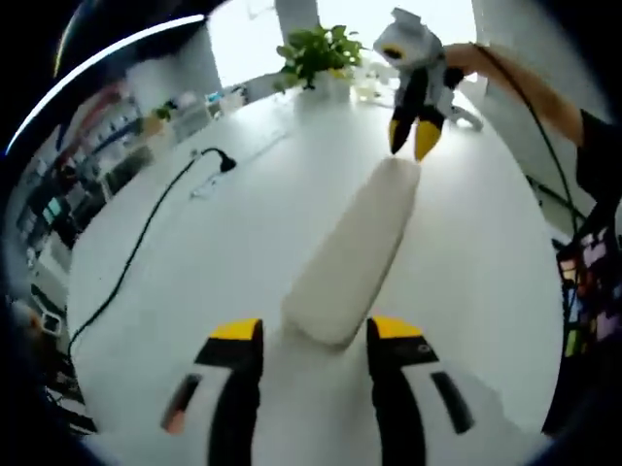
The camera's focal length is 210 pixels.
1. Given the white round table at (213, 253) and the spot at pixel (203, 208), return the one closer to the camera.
the white round table at (213, 253)
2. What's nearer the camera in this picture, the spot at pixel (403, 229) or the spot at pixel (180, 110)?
the spot at pixel (403, 229)
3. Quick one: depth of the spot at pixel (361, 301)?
5.5 inches
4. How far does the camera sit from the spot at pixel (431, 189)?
9.8 inches
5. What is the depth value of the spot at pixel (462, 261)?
6.6 inches
